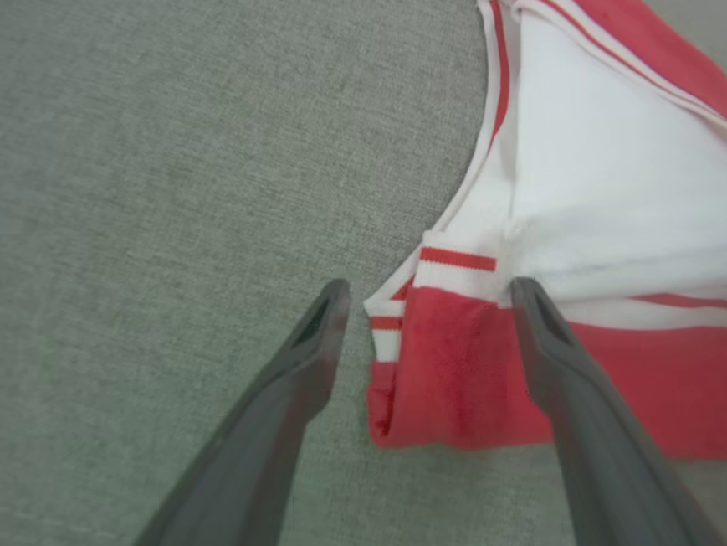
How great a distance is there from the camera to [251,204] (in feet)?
0.390

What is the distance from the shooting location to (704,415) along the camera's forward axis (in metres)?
0.107

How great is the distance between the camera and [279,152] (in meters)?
0.125

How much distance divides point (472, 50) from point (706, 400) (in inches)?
5.83

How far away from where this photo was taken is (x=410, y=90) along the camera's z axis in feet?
0.457

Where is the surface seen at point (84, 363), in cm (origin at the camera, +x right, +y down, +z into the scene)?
(-6.5, 2.1, 10.3)

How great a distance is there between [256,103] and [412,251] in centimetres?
6.6

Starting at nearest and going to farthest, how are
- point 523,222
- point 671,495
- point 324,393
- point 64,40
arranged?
point 671,495 → point 324,393 → point 523,222 → point 64,40

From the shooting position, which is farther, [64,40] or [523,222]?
[64,40]

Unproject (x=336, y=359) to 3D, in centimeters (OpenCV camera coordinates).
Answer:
(-0.5, 1.9, 8.9)

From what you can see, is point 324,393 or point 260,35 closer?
point 324,393

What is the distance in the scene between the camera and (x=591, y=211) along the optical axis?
102 millimetres

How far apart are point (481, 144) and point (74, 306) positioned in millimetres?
123

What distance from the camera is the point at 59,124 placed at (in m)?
0.121

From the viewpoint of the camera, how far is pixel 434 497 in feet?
0.333

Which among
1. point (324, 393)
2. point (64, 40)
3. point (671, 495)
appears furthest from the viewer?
point (64, 40)

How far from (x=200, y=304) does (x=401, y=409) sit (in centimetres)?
5.7

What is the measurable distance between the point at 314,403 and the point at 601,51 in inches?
5.84

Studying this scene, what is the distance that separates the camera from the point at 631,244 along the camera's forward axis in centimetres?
9.7

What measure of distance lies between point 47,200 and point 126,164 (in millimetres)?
21

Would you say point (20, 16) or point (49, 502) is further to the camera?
point (20, 16)

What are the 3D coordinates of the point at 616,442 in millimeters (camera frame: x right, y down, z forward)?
(40, 27, 57)

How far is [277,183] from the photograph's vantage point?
122 mm
